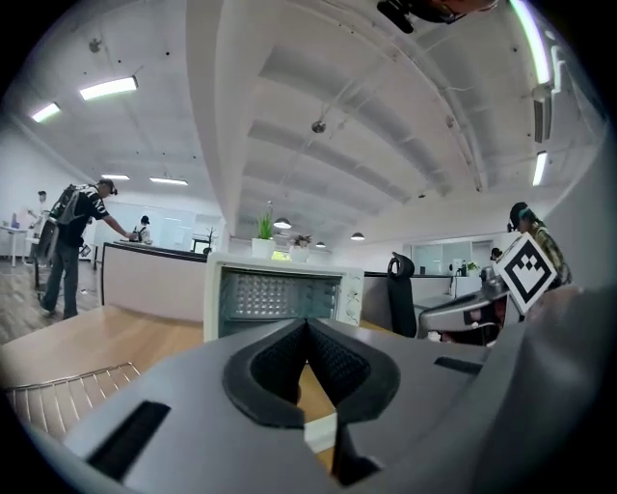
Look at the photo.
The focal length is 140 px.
### How far apart are the point at (299, 271) and the point at (335, 241) in real space, point to point (metres)?
6.69

### How far apart are the point at (389, 193) and the point at (242, 161) in real space, point to point (metres)?
4.57

### How far apart are the point at (270, 162) and the point at (359, 134) in real space, point to point (metres)?
2.30

